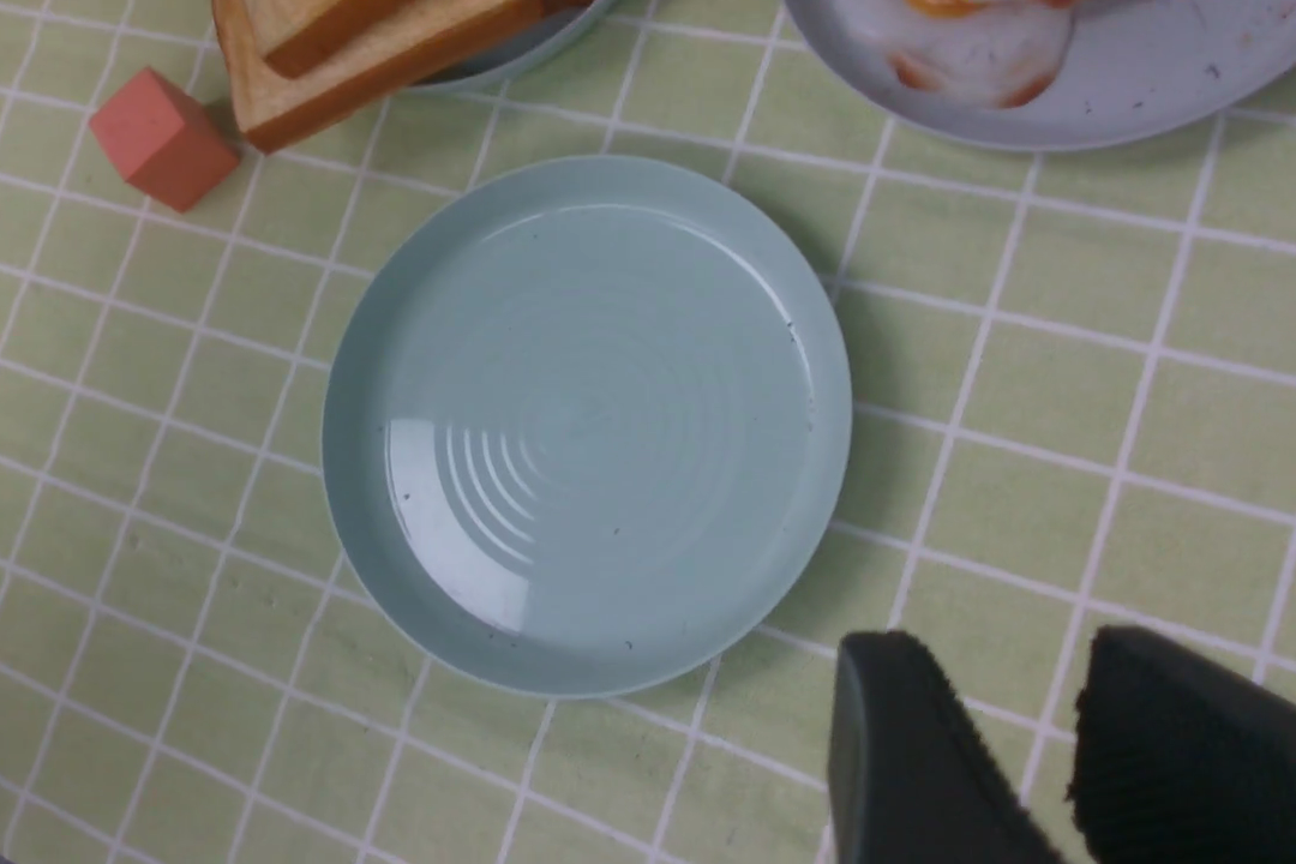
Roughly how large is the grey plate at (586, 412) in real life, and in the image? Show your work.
Physical size ≈ 18.3 cm
Edges: (586, 159), (586, 695)
Apparent size = 695 - 159 = 536 px
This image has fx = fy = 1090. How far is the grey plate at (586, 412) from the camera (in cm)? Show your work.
Depth = focal length · physical size / apparent size = 1090 · 18.3 / 536 = 37.2 cm
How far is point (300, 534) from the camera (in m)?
0.41
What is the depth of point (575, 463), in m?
0.38
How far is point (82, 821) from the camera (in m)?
0.42
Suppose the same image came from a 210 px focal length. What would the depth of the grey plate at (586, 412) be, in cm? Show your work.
Depth = focal length · physical size / apparent size = 210 · 18.3 / 536 = 7.2 cm
